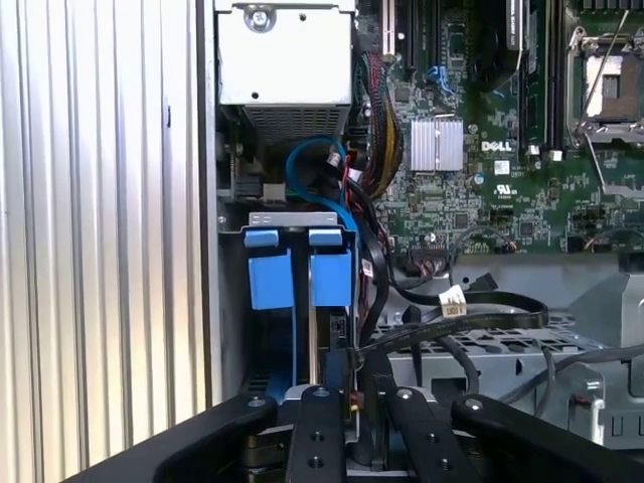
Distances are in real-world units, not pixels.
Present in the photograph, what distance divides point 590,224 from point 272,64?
30.9 centimetres

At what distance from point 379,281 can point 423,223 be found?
0.121 meters

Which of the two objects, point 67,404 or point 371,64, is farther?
point 67,404

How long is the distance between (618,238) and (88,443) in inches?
19.97

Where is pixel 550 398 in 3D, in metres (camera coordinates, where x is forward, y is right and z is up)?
(0.247, 0.143, -0.096)

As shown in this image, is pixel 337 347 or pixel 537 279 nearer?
pixel 337 347

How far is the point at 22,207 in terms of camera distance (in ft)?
1.128

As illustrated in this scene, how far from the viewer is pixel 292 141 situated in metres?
0.262

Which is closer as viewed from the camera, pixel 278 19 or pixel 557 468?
pixel 557 468

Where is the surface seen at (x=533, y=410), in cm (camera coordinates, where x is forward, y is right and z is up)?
(26.4, 14.2, -11.0)

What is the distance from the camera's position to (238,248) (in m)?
0.222

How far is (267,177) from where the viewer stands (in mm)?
263

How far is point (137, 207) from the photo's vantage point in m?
0.350

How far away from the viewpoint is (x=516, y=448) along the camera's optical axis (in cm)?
9.1

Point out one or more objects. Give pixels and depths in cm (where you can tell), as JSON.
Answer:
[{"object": "silver heatsink", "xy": [437, 143], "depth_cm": 33.0}, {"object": "thin blue cable", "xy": [291, 168]}, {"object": "motherboard", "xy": [483, 152], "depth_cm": 33.7}, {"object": "disk", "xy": [328, 332], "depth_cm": 20.9}]

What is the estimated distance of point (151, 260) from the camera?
0.353 m

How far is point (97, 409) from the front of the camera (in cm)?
35.6

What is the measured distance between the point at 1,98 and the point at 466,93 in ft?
1.304
